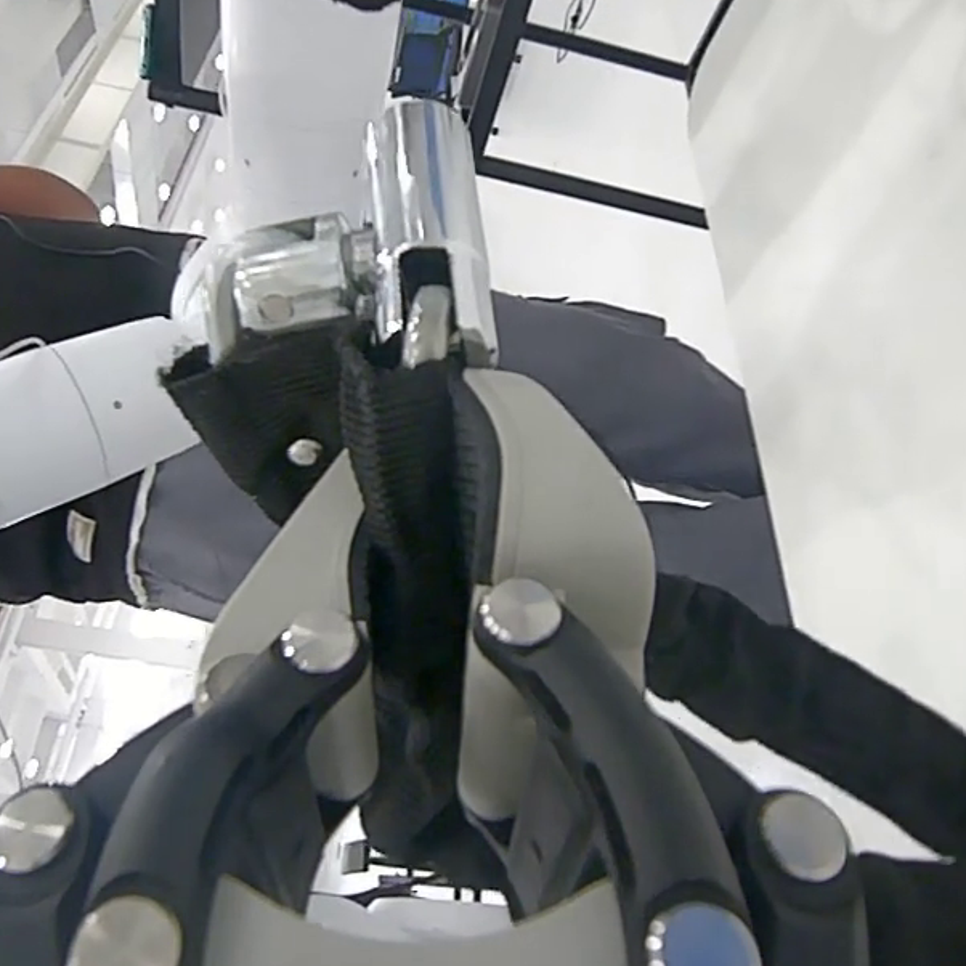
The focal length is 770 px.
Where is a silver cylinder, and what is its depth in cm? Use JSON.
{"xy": [421, 158], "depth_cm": 12.5}
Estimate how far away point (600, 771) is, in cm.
6.9
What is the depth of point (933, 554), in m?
0.300
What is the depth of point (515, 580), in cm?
8.6
